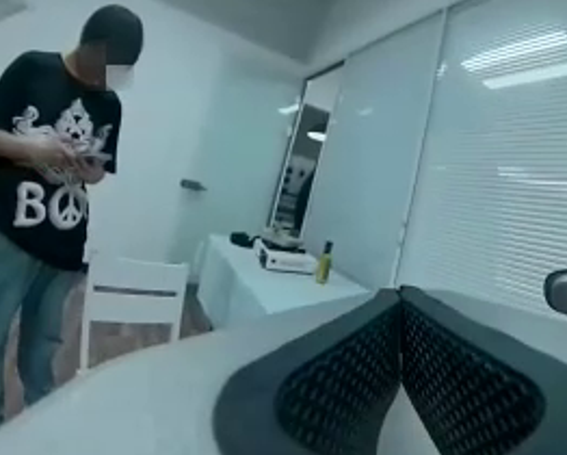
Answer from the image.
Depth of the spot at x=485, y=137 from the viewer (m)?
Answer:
Estimated at 1.048m.
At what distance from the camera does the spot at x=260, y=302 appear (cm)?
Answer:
Looks like 119.9cm.
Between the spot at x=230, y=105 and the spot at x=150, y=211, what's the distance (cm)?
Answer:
Around 115.4cm.
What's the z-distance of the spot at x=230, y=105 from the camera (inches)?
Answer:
Roughly 115.1in from the viewpoint.
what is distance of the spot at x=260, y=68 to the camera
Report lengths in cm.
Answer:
295.2cm.
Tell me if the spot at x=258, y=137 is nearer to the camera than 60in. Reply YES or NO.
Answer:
NO
